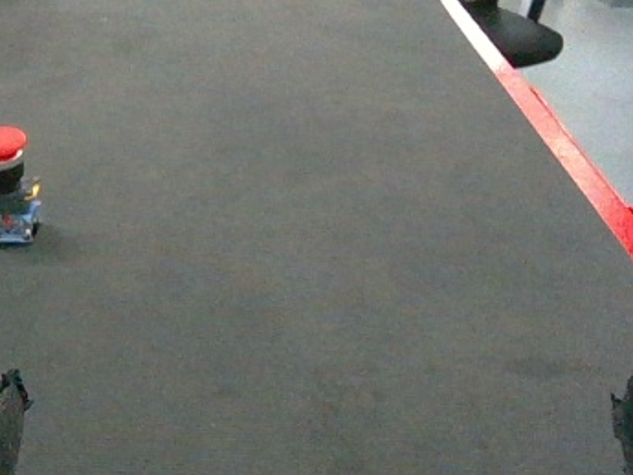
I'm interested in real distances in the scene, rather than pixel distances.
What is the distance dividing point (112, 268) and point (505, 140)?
1.345 ft

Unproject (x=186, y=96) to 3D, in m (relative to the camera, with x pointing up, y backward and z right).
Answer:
(0.152, -0.780, -0.141)

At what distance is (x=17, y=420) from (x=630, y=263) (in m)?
0.52

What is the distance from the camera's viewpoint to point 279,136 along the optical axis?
70.2cm

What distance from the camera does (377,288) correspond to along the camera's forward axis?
49.6 cm

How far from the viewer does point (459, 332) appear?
0.46 m

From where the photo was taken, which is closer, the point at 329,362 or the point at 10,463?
the point at 10,463

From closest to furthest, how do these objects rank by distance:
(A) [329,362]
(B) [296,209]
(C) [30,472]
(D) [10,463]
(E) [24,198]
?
1. (D) [10,463]
2. (C) [30,472]
3. (A) [329,362]
4. (E) [24,198]
5. (B) [296,209]

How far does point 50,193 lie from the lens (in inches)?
22.73

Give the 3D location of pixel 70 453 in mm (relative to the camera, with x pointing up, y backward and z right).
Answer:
(-108, -357, -123)

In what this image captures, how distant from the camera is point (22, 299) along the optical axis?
0.46 metres

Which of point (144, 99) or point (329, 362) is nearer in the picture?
point (329, 362)

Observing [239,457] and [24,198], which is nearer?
[239,457]

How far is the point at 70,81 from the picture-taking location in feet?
2.63

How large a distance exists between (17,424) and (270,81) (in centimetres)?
76.1

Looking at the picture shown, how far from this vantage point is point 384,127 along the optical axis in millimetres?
732

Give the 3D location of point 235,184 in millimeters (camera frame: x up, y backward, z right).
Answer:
(45, -612, -69)

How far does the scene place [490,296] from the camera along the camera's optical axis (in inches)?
19.56

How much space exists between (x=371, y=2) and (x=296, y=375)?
0.84m

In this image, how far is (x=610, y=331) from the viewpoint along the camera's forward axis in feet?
1.55

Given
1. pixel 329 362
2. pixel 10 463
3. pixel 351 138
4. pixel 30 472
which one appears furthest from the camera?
pixel 351 138

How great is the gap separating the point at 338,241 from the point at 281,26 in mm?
548

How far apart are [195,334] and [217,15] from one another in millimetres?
708
